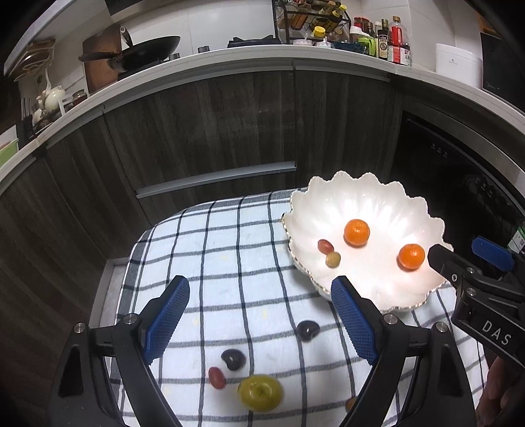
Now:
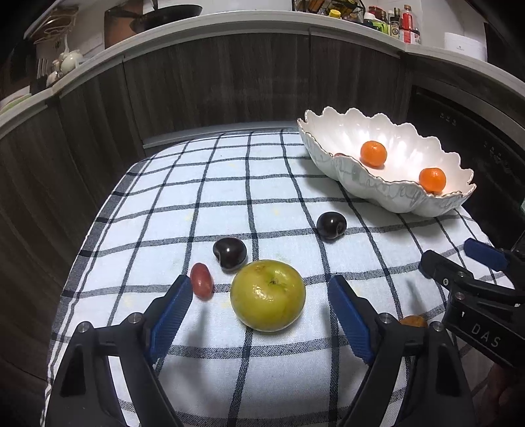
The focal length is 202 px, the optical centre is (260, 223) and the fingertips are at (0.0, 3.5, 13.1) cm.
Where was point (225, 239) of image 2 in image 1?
[228, 351]
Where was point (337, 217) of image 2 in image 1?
[312, 326]
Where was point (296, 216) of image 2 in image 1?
[281, 319]
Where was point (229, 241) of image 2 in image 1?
[231, 353]
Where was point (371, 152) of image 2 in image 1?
[354, 234]
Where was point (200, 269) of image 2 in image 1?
[215, 372]
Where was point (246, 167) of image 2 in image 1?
[238, 260]
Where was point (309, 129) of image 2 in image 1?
[294, 216]
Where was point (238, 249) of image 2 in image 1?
[239, 358]
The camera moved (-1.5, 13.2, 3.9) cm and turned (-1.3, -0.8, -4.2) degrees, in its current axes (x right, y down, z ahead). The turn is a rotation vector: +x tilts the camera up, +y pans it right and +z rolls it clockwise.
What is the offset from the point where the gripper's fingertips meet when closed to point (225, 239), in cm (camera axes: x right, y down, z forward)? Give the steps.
Same point in image 1: (228, 351)
Lens distortion: too large to triangulate
Estimated depth ≈ 16.7 cm
Right of the camera = (x − centre x) × depth / focal length = (225 − 260) × 16.7 / 202 = -2.9 cm
Down from the camera = (y − centre y) × depth / focal length = (239 − 223) × 16.7 / 202 = 1.3 cm
Offset = (right, down, depth) − fingertips = (-2.9, 1.3, 16.7) − (0.0, 3.5, 13.1) = (-2.9, -2.2, 3.6) cm
Would the fingertips close on that exact spot? no
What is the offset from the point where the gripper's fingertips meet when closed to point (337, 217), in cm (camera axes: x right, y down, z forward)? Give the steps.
Same point in image 1: (312, 326)
Lens distortion: too large to triangulate
Estimated depth ≈ 18.0 cm
Right of the camera ≈ 7.2 cm
Down from the camera ≈ -0.6 cm
Offset = (right, down, depth) − fingertips = (7.2, -0.6, 18.0) − (0.0, 3.5, 13.1) = (7.2, -4.1, 4.9) cm
Would the fingertips close on that exact spot? no
